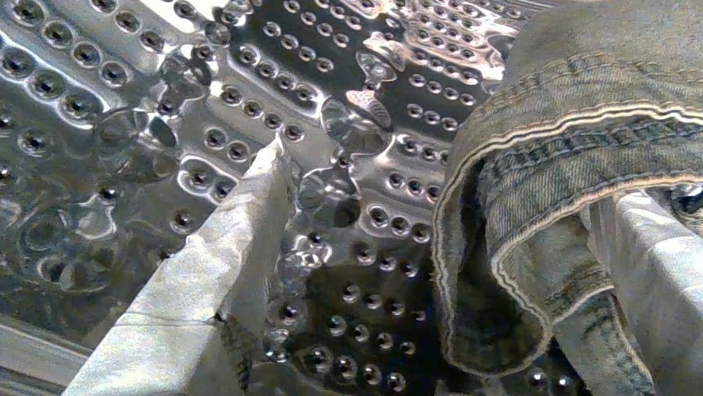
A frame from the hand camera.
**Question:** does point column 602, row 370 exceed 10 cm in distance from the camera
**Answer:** Yep

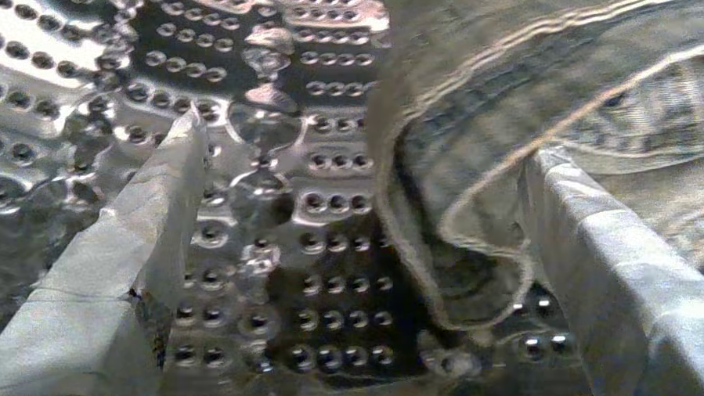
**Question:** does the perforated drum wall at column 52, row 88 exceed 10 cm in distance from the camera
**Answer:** Yep

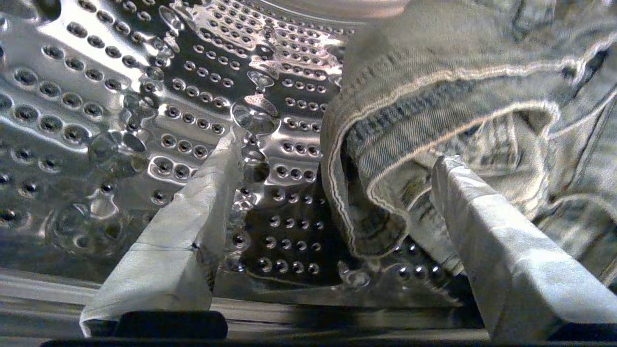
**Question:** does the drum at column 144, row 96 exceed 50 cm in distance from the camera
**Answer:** Nope

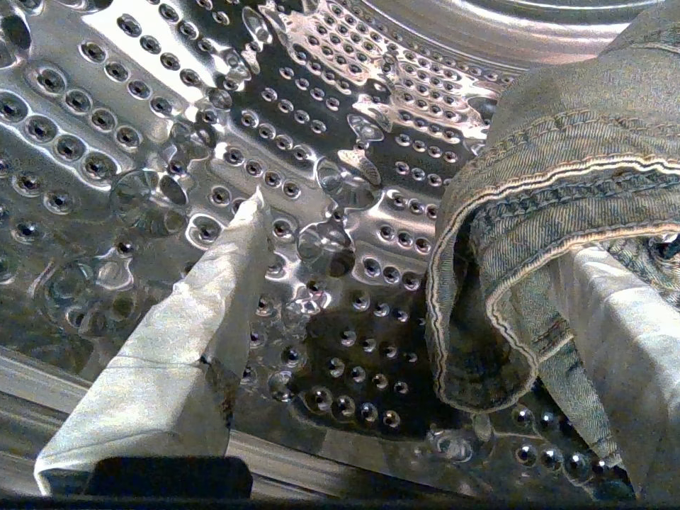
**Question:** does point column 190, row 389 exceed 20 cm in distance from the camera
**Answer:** Nope

